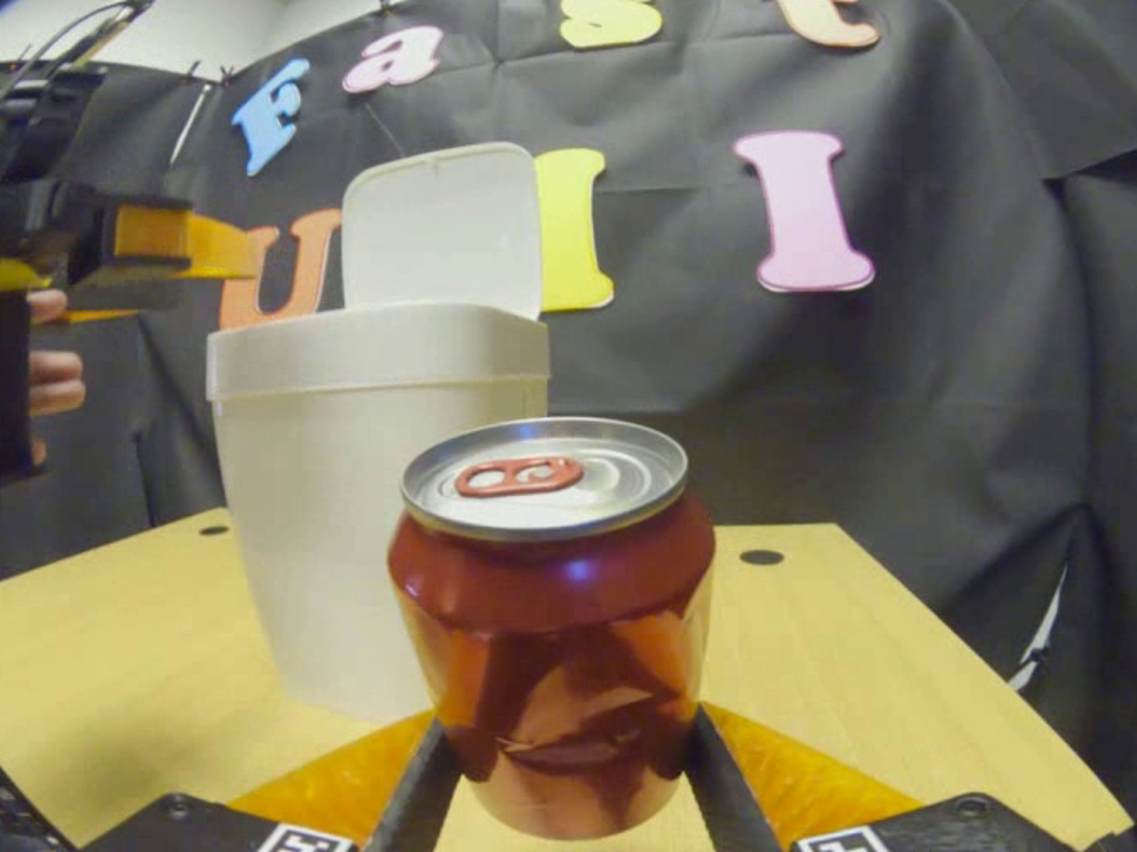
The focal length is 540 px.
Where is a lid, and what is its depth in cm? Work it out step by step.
Pixel: (532, 479)
Opposite edges: (403, 478), (684, 478)
Span in pixels = 684 - 403 = 281 px
True span ≈ 5.0 cm
Depth = focal length * true span / span in pixels = 540 * 5.0 / 281 = 9.6 cm
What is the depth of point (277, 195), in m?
0.844
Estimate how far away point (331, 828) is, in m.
0.072
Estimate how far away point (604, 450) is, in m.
0.104
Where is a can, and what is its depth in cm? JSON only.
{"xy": [548, 561], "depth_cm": 8.1}
